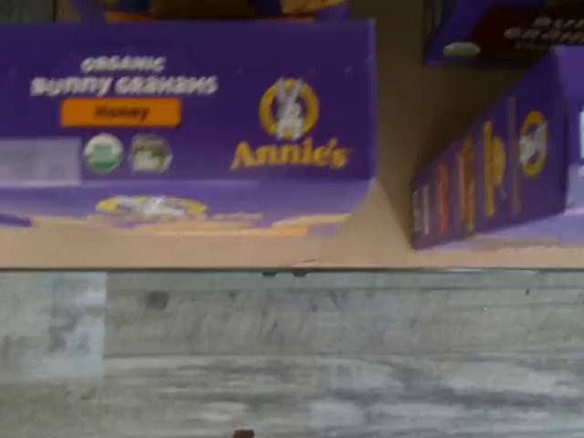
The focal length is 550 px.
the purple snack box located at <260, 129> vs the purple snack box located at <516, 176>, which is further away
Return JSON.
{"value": "purple snack box located at <516, 176>"}
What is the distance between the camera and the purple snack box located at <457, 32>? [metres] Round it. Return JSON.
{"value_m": 0.30}
